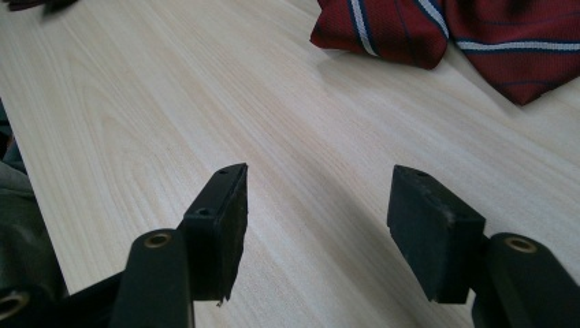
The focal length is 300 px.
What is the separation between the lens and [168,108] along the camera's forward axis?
0.19 m

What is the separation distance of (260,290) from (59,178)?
0.16 m

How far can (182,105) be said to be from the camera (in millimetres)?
191

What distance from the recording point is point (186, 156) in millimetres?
177

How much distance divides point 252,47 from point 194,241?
153 mm

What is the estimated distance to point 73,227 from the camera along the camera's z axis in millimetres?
184

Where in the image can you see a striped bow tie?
(438, 26)

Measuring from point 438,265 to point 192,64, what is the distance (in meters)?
0.19

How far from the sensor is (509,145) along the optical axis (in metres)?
0.13

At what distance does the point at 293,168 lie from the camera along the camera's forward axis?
0.16 meters

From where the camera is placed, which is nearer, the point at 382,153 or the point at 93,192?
the point at 382,153

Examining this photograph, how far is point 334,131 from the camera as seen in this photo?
15.6 centimetres

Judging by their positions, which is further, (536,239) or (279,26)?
(279,26)

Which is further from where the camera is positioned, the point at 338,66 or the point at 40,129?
the point at 40,129

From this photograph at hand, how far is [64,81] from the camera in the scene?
235 mm

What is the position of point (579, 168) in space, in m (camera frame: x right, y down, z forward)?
(0.119, 0.002, 0.121)

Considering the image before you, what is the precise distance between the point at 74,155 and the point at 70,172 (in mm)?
13

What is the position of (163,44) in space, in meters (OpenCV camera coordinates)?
(-0.092, -0.087, 0.215)
